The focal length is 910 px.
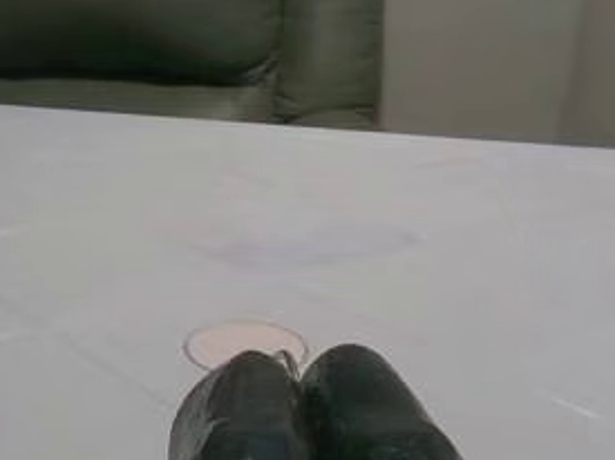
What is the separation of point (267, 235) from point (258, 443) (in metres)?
0.42

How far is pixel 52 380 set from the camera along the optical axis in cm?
32.5

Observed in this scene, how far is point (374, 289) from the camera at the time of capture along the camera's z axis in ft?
1.42

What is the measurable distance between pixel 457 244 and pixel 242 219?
4.66 inches

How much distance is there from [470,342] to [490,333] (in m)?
0.01

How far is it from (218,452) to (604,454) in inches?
10.75

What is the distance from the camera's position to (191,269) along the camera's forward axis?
1.434 ft

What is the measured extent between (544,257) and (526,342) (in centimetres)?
11.2

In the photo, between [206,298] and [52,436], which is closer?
[52,436]

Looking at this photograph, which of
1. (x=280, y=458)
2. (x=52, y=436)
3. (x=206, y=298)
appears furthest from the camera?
(x=206, y=298)

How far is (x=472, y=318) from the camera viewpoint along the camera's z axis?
0.41m

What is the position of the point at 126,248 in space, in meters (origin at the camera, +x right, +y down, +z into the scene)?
(-0.092, 0.010, 0.456)

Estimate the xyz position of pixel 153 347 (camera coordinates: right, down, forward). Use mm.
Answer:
(-62, 47, 357)

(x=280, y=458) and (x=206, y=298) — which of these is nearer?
(x=280, y=458)

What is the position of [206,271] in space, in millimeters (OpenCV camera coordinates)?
(-49, 20, 439)

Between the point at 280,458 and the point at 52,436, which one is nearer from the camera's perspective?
the point at 280,458

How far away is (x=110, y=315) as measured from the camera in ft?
1.25

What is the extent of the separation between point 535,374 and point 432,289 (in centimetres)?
8.6

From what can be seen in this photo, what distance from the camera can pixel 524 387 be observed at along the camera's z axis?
0.35 m

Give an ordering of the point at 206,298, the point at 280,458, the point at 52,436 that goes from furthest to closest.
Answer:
1. the point at 206,298
2. the point at 52,436
3. the point at 280,458

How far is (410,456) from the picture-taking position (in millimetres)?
71

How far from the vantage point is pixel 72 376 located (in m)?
0.33

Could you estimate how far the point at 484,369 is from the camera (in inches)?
14.37
